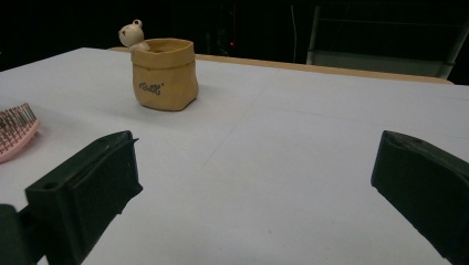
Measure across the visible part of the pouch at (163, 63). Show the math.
True size ≈ 8.2 cm
Opposite edges: (132, 72), (195, 55)
Size in pixels = √((195 - 132)² + (72 - 55)²) = 65 px
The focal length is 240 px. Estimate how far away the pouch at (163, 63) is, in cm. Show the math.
Distance = focal length · true size / size in pixels = 240 · 8.2 / 65 = 30.3 cm
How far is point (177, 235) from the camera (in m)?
0.164
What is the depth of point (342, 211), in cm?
17.7
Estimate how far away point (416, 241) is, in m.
0.156
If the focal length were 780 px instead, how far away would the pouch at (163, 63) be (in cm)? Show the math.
Distance = focal length · true size / size in pixels = 780 · 8.2 / 65 = 98.4 cm
